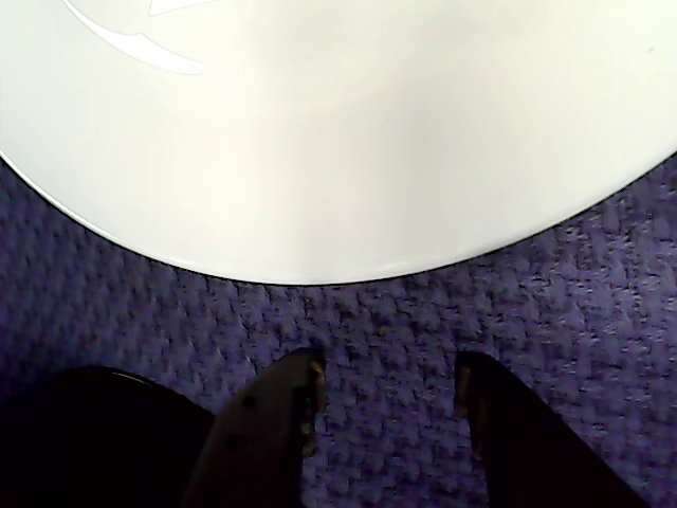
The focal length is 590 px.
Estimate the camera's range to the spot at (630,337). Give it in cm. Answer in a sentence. I'd estimate 12.4 centimetres.
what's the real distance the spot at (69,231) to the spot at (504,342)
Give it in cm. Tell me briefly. ~12.5 centimetres
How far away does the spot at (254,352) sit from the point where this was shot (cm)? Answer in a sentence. The spot at (254,352) sits about 14.5 centimetres away.
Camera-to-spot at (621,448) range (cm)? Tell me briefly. 13.2 centimetres or so.
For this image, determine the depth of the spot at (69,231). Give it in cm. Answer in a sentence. It's roughly 14.9 centimetres from the lens.
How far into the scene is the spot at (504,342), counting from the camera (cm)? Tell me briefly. Approximately 13.4 centimetres.
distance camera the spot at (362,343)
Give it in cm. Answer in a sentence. I'd say 14.0 centimetres.
